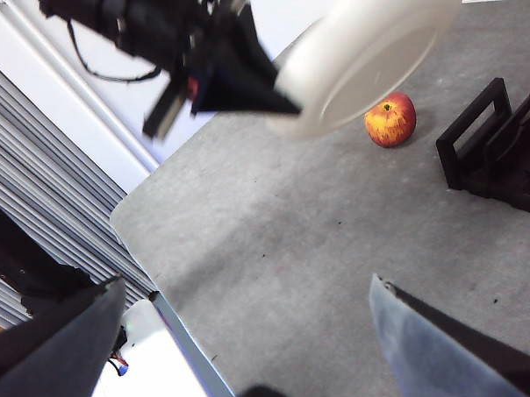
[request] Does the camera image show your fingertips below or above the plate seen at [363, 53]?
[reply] below
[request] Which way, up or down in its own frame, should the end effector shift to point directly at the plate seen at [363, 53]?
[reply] up
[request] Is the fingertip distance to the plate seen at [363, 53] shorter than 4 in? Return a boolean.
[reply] false
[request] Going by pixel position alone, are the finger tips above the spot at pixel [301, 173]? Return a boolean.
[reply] false
